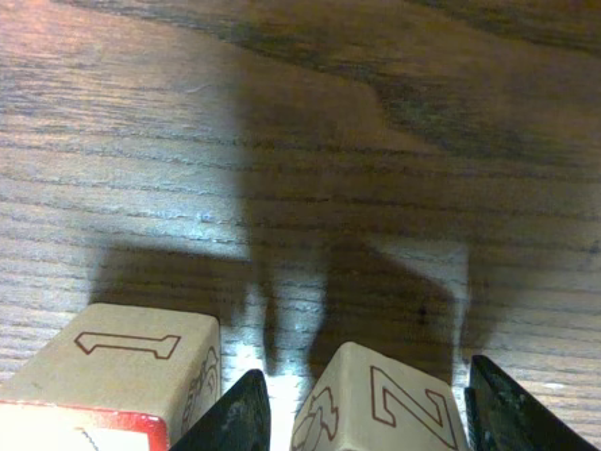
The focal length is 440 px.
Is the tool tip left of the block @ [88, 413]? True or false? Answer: false
